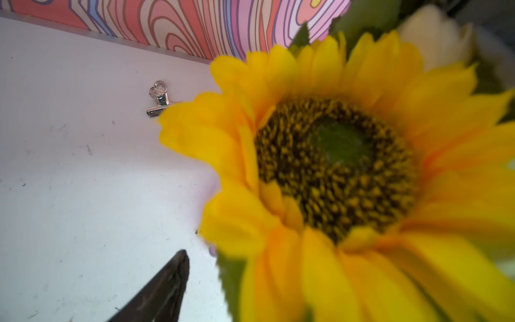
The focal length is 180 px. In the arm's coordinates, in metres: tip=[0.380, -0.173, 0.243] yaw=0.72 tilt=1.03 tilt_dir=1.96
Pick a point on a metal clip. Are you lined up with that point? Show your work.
Metal clip: at (158, 93)
Spot straight below the gripper: (185, 259)
Error right in the picture ≈ -0.097 m
Error up in the picture ≈ 0.254 m
Picture right, in the arm's axes = (cos(yaw), sin(yaw)) = (cos(0.72), sin(0.72)) = (0.752, 0.659)
Picture up, in the arm's axes = (-sin(yaw), cos(yaw)) = (-0.659, 0.752)
Move = error right × picture right + error up × picture up = -0.097 × (0.752, 0.659) + 0.254 × (-0.659, 0.752) = (-0.240, 0.127) m
Goal = tip + move = (0.380, -0.173) + (-0.240, 0.127) = (0.140, -0.046) m
Distance to move = √((-0.240)² + 0.127²) = 0.272 m
Lined up (within 0.02 m)? 0.272 ≥ 0.02, so no
